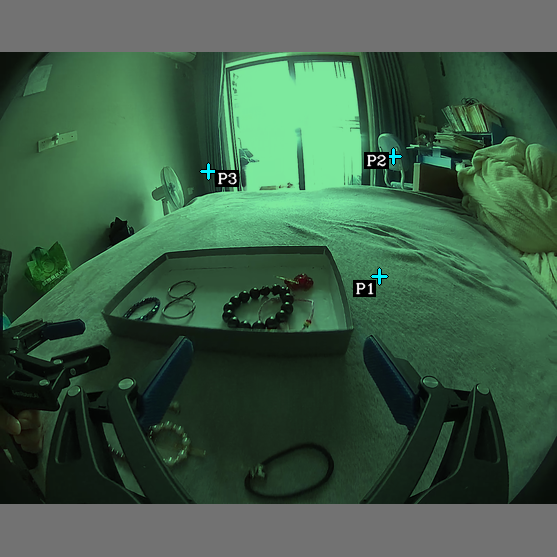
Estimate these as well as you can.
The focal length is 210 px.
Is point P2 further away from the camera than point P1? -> Yes
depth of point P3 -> 2.30 m
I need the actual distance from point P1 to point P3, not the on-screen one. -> 2.59 m
